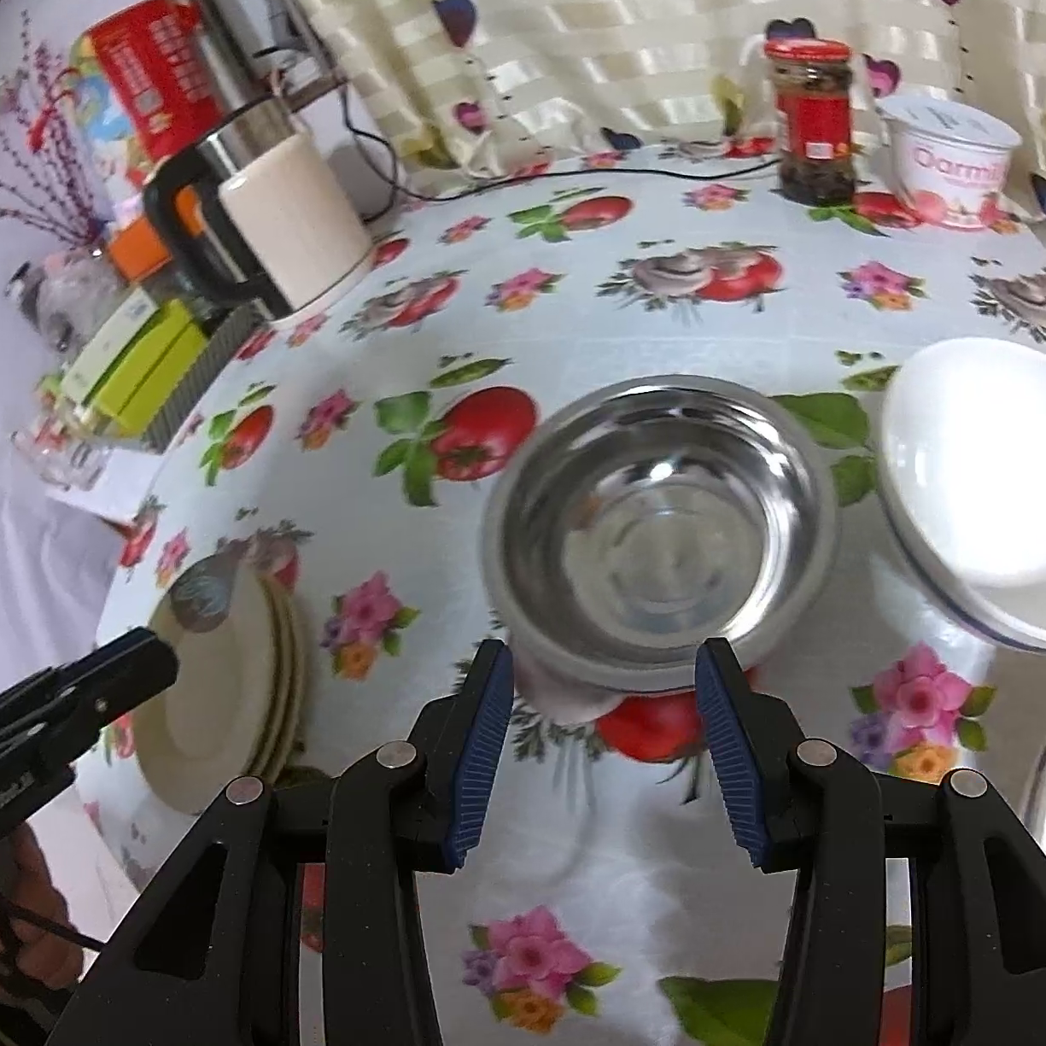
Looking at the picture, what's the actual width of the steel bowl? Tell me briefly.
Measured across, the steel bowl comes to 12.7 centimetres.
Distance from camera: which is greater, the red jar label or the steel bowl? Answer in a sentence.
In this photo, of the red jar label and the steel bowl, the more distant one is the red jar label.
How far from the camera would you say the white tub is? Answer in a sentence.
The white tub appears at a camera distance of 23.8 centimetres.
